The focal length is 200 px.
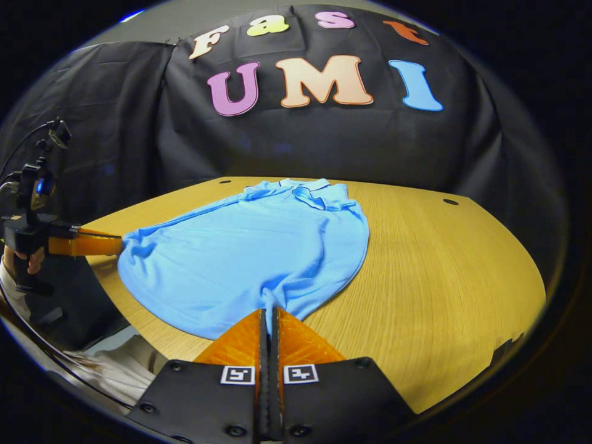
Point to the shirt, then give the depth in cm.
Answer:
(245,252), 26.8 cm

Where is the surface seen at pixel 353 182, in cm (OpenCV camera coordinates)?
(22.3, -17.1, 72.1)

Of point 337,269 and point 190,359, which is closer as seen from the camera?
point 190,359

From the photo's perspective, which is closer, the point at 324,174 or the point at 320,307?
the point at 320,307

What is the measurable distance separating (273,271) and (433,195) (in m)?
0.643

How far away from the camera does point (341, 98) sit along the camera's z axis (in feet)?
1.976

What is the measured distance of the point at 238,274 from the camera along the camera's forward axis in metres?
0.220

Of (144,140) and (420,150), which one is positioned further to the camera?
(144,140)

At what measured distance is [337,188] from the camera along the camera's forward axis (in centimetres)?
54.8

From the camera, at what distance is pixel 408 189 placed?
630 mm

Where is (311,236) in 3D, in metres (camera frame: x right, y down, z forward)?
(0.024, 0.026, 0.308)

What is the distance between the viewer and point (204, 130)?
0.802 meters

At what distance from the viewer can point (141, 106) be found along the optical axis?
0.635 meters

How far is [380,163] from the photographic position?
67.9cm

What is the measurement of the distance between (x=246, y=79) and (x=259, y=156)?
427mm

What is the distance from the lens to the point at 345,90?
1.899ft

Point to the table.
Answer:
(442, 265)

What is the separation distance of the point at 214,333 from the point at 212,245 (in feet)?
0.573

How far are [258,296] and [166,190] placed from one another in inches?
42.98
